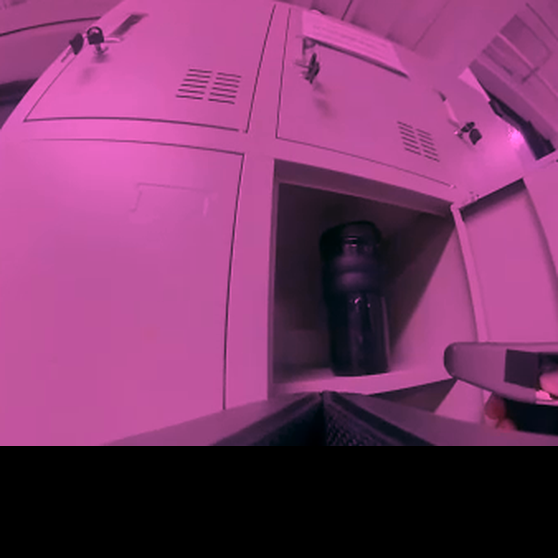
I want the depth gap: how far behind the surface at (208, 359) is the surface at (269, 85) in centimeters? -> 15.6 centimetres
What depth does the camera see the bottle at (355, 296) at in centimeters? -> 27.9 centimetres
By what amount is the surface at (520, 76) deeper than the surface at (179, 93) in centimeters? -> 258.2 centimetres
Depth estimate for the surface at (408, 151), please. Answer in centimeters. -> 32.3 centimetres
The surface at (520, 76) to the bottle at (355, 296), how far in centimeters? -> 535.1 centimetres
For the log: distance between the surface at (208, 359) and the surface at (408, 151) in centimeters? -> 34.6 centimetres
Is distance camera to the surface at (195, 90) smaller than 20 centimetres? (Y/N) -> N
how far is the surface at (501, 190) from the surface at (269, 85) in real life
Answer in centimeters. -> 31.9 centimetres
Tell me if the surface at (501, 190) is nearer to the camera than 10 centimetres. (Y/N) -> N
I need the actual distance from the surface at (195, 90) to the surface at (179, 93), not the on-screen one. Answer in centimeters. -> 1.9 centimetres
